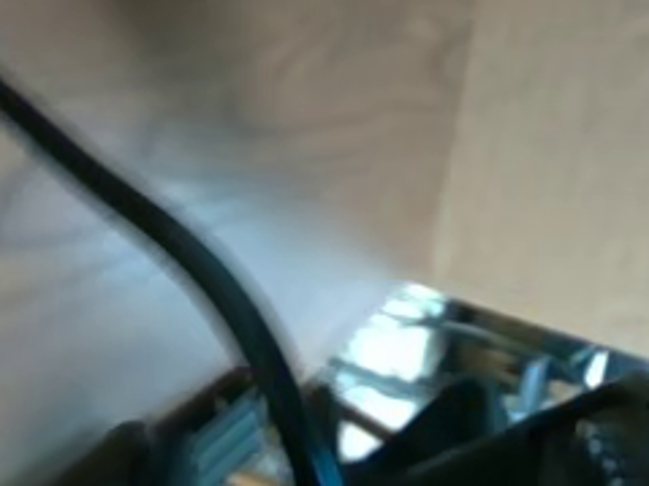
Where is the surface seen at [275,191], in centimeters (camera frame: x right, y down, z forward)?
(-3.1, -3.4, 57.7)

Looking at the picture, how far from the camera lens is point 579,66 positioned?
79.1 cm

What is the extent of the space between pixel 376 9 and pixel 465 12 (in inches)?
7.94

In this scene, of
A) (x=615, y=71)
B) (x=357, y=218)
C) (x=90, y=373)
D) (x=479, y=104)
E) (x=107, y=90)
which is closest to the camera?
(x=107, y=90)

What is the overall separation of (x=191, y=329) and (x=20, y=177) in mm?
192

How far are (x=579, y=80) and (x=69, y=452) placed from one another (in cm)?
55.3

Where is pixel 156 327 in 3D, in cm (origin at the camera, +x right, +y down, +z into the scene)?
(-9.3, 4.6, 50.4)

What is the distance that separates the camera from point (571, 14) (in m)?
0.780

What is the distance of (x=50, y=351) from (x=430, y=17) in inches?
17.00

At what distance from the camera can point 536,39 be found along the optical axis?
801 millimetres

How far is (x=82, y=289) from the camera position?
1.432 ft

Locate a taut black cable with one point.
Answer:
(137, 207)

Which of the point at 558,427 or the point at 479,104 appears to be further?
the point at 479,104

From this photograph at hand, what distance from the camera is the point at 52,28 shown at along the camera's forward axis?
36.0cm

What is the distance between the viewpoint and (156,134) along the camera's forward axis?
17.61 inches

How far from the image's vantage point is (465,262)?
0.910 metres

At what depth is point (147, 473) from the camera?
93 mm

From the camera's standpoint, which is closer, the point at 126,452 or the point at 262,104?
the point at 126,452
